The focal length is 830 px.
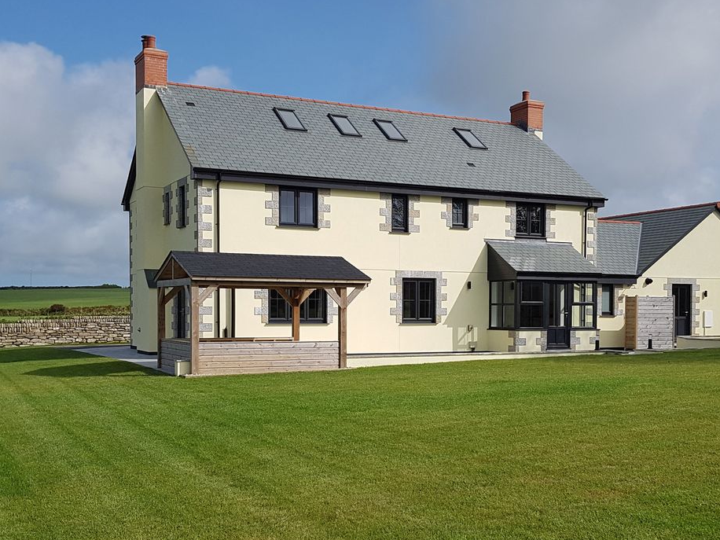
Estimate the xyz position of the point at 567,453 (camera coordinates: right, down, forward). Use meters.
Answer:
(2.26, 1.99, 8.87)

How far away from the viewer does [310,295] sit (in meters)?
25.1

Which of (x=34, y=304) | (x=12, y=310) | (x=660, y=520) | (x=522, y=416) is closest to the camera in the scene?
(x=660, y=520)

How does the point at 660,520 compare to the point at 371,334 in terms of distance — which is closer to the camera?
the point at 660,520

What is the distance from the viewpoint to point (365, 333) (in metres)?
26.2

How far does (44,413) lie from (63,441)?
2983 millimetres

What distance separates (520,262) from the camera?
27.5 meters

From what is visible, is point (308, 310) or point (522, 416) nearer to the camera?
point (522, 416)

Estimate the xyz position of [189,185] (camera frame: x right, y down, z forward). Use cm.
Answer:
(-494, -242, 2463)

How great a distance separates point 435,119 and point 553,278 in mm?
7752

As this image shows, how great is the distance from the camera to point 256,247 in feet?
81.3

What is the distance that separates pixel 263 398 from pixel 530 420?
525cm

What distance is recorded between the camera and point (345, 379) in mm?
17885

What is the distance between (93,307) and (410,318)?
34010mm

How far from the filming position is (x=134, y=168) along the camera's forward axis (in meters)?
30.6

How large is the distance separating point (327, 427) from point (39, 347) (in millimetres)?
27320

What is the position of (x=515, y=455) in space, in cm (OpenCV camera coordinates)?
(168, 201, 887)

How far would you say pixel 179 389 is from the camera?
652 inches

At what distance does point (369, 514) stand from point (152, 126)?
75.5ft

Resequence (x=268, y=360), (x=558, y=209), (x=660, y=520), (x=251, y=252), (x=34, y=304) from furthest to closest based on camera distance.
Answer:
(x=34, y=304) > (x=558, y=209) > (x=251, y=252) > (x=268, y=360) > (x=660, y=520)

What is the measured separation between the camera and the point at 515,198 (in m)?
29.1

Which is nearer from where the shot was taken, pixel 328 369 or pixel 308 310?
pixel 328 369

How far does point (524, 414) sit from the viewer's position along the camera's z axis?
38.4ft
